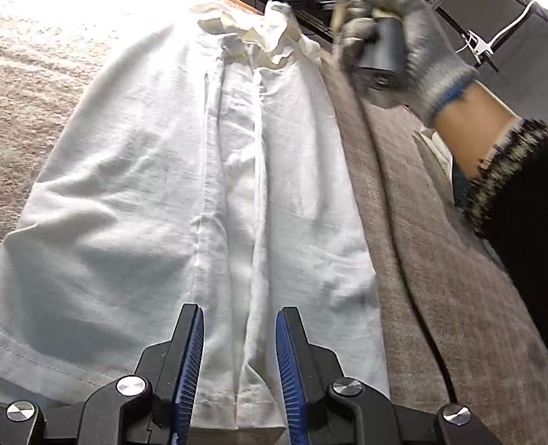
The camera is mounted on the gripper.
Could you figure out which of the spot at pixel x=340, y=33 and the spot at pixel x=408, y=348 is farther away?
=> My answer is the spot at pixel x=340, y=33.
how far apart the spot at pixel x=413, y=303 and the spot at pixel x=408, y=348
Round it.
=> The distance is about 0.05 metres.
The spot at pixel x=413, y=303 vs the spot at pixel x=362, y=185: is the first one nearer the camera? Write 1 for yes and 0 for no.
=> 1
How far away does the spot at pixel x=277, y=2 sit from the point where this was shot? Round it.
=> 0.38 metres.
Say the depth of the spot at pixel x=188, y=194. Round it.
=> It's about 0.20 metres away.
What is the depth value of the spot at pixel x=149, y=384? Round it.
=> About 0.07 metres from the camera.
